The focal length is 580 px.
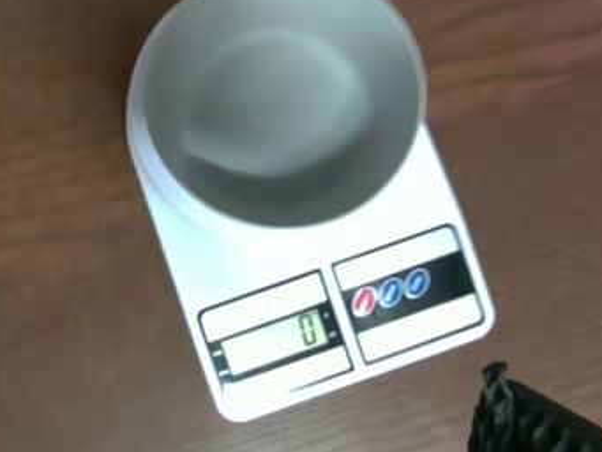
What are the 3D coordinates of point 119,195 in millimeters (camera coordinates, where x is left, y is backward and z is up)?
(103, -312, 17)

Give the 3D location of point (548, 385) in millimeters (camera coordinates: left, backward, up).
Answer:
(-130, -333, -85)

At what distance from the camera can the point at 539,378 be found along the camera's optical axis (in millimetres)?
332

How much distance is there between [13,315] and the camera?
29.7cm

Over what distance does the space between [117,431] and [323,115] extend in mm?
198

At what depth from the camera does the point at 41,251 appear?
303 mm

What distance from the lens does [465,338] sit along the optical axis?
0.314m

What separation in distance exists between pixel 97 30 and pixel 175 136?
11.2 centimetres

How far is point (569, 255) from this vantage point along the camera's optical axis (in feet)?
1.122

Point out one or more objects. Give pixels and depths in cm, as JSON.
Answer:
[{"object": "pale bowl", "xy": [279, 99], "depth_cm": 28.8}, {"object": "white scale", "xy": [401, 338], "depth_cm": 30.9}]

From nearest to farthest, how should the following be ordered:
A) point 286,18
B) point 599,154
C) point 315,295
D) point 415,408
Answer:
point 286,18, point 315,295, point 415,408, point 599,154

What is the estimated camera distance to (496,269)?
33.6 cm

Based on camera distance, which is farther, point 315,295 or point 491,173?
point 491,173

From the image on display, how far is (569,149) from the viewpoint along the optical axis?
349 millimetres

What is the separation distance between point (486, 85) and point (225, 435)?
9.62 inches

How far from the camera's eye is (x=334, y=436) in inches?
12.38

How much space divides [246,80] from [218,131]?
0.099ft

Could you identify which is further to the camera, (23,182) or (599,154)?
(599,154)
